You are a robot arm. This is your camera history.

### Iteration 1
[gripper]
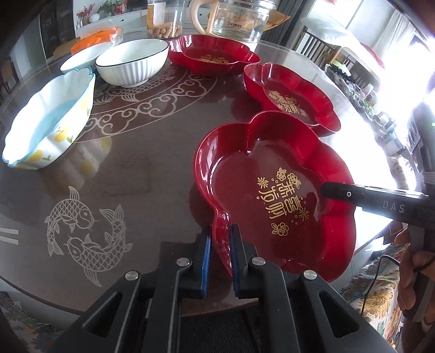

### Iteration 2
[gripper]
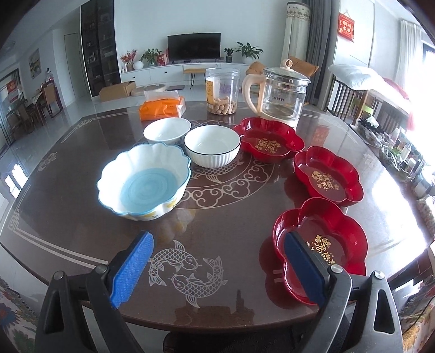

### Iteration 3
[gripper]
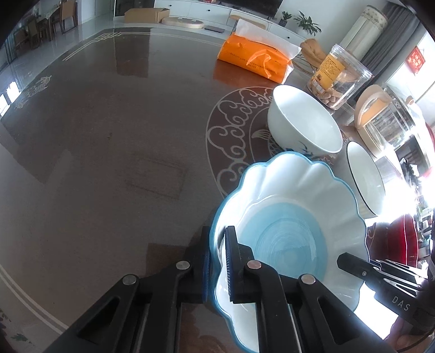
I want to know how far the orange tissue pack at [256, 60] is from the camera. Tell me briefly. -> Roughly 27.6 cm from the viewpoint.
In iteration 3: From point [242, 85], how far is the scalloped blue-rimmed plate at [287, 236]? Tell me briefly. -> Best guess: 24.1 cm.
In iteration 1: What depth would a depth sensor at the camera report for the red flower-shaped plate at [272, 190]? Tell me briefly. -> Its depth is about 16.2 cm.
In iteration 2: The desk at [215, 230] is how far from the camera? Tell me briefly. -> I'd estimate 25.7 cm.
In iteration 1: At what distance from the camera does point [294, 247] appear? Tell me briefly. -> Maybe 14.1 cm.
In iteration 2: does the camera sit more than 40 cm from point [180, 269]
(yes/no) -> No
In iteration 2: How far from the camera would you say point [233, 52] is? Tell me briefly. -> Its depth is about 227.6 cm.
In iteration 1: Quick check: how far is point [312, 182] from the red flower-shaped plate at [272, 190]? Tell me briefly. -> About 5.7 cm apart.
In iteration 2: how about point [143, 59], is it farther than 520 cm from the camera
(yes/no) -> No
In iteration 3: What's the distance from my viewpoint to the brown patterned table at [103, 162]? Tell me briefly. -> It's about 14.9 cm away.
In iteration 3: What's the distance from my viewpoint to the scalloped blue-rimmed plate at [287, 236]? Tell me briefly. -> Roughly 15.2 cm.
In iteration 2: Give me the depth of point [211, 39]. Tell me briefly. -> Point [211, 39] sits about 210.4 cm away.
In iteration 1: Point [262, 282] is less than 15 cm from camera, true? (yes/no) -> Yes
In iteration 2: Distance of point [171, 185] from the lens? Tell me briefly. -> That's 30.7 cm.
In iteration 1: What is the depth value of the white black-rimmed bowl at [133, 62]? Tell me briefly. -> Its depth is about 14.0 cm.
